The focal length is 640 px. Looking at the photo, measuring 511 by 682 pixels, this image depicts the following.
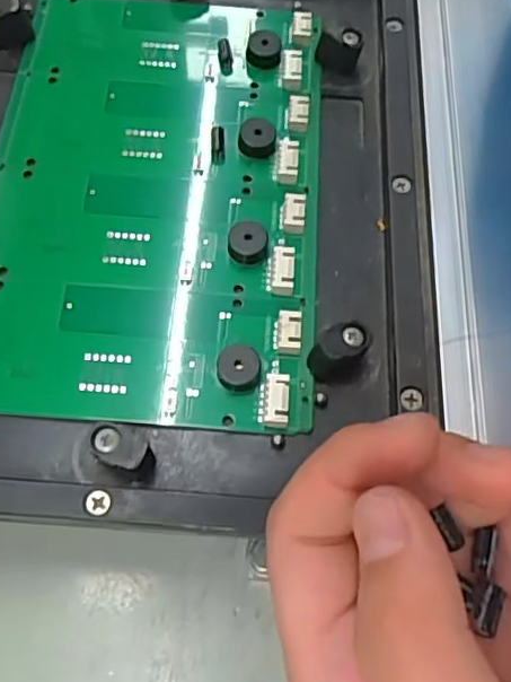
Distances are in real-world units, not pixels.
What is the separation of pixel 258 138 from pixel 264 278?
0.184ft

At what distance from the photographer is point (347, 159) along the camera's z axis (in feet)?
0.81

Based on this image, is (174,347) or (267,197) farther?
(267,197)

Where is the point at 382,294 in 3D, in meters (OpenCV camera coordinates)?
(0.044, -0.016, 0.222)

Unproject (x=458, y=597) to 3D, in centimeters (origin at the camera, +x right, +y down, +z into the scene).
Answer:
(3.3, 4.2, 10.5)

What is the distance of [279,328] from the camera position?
0.21 m

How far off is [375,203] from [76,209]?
0.358 ft

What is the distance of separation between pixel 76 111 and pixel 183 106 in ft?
0.14

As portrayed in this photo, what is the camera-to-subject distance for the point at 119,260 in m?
0.22

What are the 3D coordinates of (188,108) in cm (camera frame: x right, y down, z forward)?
(-2.6, -9.1, 25.0)

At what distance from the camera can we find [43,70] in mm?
254

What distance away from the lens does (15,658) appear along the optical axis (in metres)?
0.27

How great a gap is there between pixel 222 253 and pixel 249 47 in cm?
9.4

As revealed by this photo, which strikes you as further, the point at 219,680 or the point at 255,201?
the point at 219,680

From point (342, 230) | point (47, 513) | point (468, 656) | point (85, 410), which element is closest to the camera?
point (468, 656)

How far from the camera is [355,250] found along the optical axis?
0.748ft

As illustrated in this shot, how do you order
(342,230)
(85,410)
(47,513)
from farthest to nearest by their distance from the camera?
(342,230)
(85,410)
(47,513)

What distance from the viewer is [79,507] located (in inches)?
7.09

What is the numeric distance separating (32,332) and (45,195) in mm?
54

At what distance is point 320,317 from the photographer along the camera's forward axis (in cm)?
21.8

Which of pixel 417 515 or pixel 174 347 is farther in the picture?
pixel 174 347

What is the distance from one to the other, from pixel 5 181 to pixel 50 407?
8.9 cm

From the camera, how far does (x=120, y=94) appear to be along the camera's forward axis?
251 millimetres
